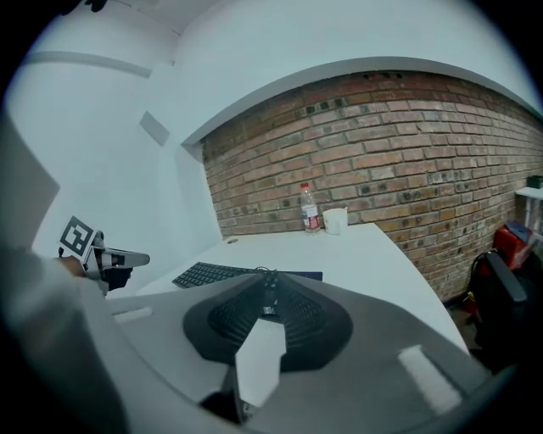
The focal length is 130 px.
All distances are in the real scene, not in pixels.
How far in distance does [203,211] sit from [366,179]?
901 mm

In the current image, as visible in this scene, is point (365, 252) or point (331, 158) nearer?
point (365, 252)

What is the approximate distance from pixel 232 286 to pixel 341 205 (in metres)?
0.561

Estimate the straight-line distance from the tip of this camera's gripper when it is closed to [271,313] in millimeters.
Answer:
134

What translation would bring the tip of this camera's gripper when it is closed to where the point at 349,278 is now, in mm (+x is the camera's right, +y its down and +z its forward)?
(176, 88, 130)

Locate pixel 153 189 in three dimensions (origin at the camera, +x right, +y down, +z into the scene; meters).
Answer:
(-0.635, -0.130, 0.545)

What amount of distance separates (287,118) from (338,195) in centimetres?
43.3

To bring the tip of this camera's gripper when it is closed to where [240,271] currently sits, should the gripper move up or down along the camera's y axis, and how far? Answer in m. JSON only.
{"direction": "down", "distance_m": 0.105}

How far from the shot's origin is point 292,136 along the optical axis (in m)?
0.541

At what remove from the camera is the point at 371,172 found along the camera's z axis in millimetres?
445

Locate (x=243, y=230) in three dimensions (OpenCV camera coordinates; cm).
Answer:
(-17.5, 10.6, 76.7)

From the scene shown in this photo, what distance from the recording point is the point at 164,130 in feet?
1.855

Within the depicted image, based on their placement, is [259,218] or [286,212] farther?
[259,218]

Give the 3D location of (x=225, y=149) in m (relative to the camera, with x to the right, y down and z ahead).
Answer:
(-0.278, -0.382, 0.698)

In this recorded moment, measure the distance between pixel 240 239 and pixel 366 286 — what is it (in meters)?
0.623

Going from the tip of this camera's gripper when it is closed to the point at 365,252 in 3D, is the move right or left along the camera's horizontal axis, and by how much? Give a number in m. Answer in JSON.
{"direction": "right", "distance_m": 0.269}

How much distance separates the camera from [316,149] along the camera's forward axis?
0.515 meters

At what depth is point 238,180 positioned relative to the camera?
70.4 centimetres

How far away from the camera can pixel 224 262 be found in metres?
0.462

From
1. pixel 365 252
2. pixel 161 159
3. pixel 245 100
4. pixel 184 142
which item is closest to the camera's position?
pixel 365 252

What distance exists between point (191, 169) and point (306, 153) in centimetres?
69.2

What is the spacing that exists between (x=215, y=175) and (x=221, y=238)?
42.9cm

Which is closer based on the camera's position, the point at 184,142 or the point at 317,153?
the point at 317,153

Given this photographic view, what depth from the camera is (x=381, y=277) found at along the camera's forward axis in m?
0.202

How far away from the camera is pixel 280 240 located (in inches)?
22.26

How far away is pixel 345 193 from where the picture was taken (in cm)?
50.7

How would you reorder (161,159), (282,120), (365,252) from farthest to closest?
(161,159), (282,120), (365,252)
